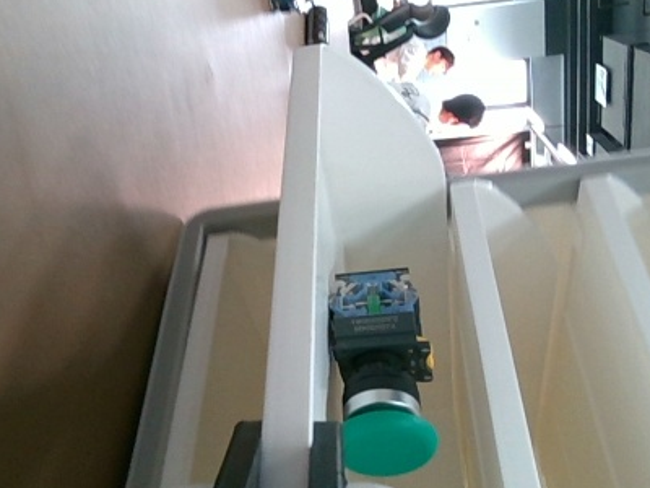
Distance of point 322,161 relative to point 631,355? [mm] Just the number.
157
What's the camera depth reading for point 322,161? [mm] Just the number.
291
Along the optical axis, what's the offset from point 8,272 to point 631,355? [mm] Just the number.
69
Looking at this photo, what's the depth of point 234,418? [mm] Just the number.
283
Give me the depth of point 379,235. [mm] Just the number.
320
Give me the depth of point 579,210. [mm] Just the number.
327
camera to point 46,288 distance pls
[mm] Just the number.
215
